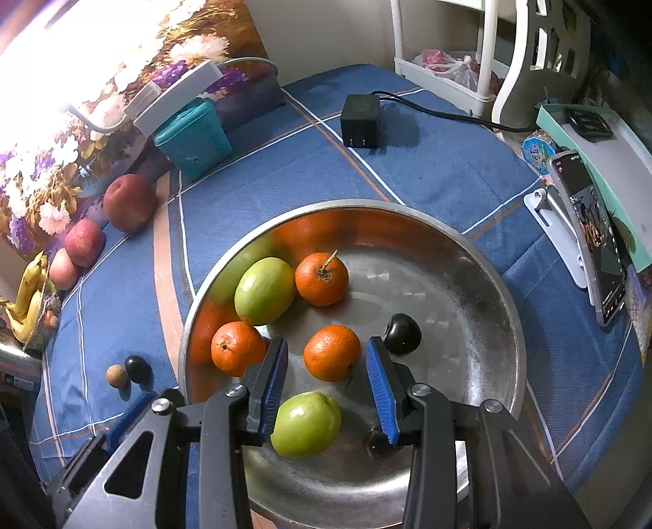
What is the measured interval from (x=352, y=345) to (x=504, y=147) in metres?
0.297

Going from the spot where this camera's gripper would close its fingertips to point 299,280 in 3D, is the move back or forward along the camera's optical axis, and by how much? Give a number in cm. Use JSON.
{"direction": "forward", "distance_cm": 3.6}

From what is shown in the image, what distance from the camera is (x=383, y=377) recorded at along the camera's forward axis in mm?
84

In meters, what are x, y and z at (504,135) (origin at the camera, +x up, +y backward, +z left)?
(0.189, -0.222, -0.235)

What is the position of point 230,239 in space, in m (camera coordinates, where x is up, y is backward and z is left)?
(0.038, -0.220, 0.088)

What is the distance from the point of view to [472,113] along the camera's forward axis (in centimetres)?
28.4

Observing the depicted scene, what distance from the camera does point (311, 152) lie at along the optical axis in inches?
9.80

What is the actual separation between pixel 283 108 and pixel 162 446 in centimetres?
39.6

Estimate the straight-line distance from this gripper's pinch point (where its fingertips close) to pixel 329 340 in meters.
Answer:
0.010

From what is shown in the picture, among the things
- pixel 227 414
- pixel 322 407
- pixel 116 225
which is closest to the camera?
pixel 227 414

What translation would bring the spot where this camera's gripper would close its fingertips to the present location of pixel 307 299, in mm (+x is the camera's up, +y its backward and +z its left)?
(23, -37, 13)

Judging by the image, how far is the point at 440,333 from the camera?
16.0cm

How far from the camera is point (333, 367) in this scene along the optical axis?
0.450 ft

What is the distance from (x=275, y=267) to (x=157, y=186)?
284mm

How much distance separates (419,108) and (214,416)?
363 mm

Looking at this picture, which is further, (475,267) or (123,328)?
(123,328)

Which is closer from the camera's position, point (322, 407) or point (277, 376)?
point (277, 376)

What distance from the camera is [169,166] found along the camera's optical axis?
299 millimetres

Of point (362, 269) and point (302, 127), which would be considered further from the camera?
point (302, 127)

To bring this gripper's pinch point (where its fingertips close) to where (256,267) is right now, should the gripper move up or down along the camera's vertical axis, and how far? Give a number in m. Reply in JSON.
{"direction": "up", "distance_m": 0.045}

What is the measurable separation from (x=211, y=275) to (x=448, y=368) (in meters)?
0.183

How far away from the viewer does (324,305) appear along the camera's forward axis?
17.0 centimetres

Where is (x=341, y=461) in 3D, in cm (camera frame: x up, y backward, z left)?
(-12.5, -13.9, -1.1)

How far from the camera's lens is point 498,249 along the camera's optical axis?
174 millimetres

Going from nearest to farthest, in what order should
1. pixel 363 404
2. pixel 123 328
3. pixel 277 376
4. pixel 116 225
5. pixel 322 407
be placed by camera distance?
pixel 277 376 → pixel 322 407 → pixel 363 404 → pixel 123 328 → pixel 116 225

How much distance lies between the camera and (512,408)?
102 mm

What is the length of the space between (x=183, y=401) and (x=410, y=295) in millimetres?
179
